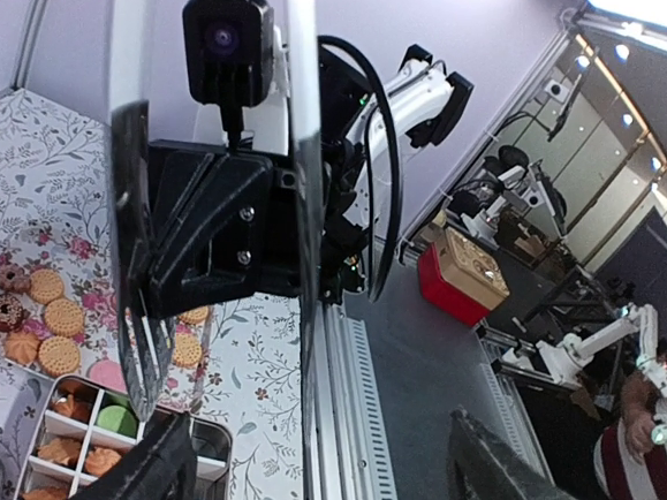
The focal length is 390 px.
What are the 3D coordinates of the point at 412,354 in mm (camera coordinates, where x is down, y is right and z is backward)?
(198, 151, -719)

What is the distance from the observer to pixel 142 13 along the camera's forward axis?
7.1 centimetres

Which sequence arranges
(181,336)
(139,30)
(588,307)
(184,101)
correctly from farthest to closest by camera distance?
1. (588,307)
2. (184,101)
3. (181,336)
4. (139,30)

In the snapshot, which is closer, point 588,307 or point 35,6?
point 35,6

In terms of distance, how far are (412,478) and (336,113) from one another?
0.49 meters

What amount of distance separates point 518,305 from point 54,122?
12.614ft

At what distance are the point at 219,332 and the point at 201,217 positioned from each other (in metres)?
0.41

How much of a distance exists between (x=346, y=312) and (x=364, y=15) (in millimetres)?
567

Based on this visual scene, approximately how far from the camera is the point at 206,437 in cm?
36.0

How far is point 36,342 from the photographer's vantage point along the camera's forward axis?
32.7 cm

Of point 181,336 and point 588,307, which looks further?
point 588,307

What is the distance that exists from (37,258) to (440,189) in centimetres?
83.8

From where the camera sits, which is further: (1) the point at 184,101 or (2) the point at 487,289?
(2) the point at 487,289

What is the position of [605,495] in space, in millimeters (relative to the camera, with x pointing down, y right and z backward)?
(610, 673, -679)

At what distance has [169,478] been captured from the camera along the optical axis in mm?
73

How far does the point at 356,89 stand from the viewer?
234 millimetres

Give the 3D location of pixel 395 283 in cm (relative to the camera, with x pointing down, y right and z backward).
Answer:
(7.7, 14.1, -88.5)

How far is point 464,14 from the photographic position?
0.67 m

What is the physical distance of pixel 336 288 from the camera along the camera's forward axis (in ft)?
2.37

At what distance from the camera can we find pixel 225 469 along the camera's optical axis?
32.7 cm

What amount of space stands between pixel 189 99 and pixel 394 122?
536mm

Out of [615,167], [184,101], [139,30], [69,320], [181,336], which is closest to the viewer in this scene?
[139,30]

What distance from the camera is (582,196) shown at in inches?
150.68
